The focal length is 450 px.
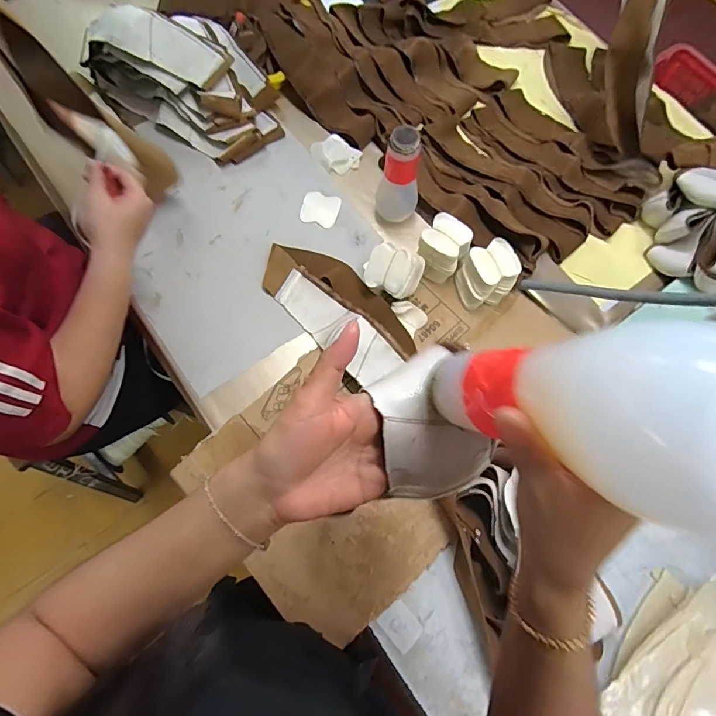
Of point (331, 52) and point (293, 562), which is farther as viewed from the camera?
point (331, 52)

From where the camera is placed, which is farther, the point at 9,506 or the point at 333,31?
the point at 9,506

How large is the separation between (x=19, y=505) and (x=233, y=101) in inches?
50.99

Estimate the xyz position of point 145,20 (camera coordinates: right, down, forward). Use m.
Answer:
(-0.347, -0.550, 0.734)

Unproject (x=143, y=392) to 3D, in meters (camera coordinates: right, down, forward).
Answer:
(-0.386, 0.061, 0.808)

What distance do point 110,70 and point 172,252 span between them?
0.379 metres

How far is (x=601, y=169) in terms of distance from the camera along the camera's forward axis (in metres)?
0.807

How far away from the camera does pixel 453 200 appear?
0.772 meters

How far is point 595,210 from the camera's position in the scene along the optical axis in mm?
779

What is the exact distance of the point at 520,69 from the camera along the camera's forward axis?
894mm

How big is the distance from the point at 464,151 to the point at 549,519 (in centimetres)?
75.2

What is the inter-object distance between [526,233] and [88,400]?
701 mm

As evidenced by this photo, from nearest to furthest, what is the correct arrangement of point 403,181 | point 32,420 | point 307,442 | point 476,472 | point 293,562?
point 307,442
point 476,472
point 32,420
point 293,562
point 403,181

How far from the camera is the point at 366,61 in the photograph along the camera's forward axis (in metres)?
0.854

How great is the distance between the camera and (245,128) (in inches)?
32.00

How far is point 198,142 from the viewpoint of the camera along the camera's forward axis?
827mm

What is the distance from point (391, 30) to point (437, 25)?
0.094 metres

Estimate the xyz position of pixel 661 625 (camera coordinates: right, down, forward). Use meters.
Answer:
(0.375, 0.331, 0.556)

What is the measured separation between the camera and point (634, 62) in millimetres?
667

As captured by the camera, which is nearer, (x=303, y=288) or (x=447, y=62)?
(x=303, y=288)

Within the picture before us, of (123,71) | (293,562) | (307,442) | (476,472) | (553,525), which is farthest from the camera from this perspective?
(123,71)

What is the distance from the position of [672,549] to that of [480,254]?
18.82 inches

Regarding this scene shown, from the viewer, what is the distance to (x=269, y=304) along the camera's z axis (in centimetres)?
76.8
